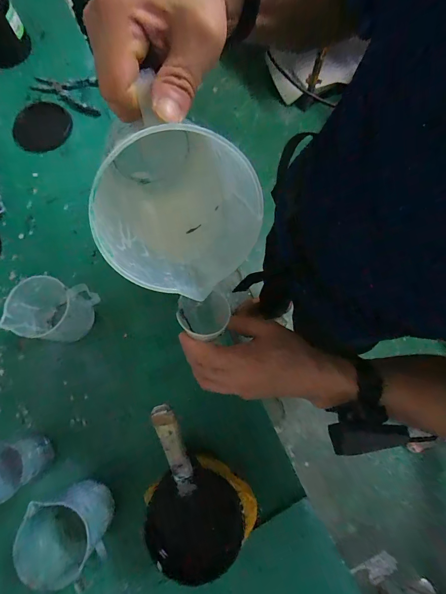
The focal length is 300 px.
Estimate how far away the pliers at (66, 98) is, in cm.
69.4
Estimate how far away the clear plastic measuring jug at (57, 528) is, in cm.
43.5
